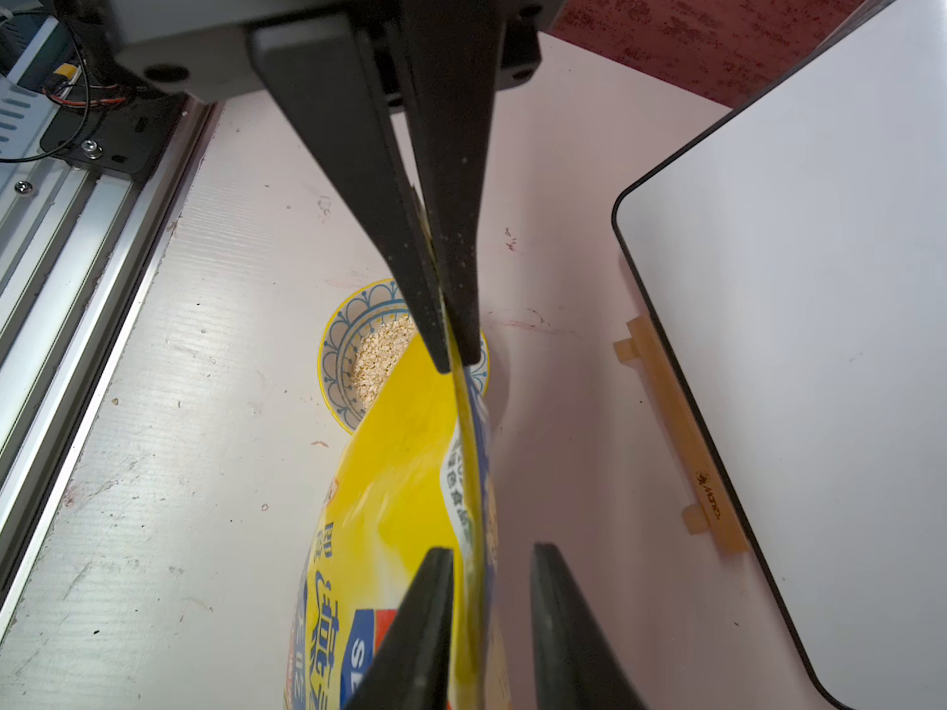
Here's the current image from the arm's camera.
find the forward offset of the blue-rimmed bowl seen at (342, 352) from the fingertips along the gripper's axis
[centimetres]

roughly 20.8 centimetres

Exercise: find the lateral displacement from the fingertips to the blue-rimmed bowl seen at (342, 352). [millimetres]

109 millimetres to the left

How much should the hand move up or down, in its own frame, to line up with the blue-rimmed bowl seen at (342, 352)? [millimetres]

65 millimetres down

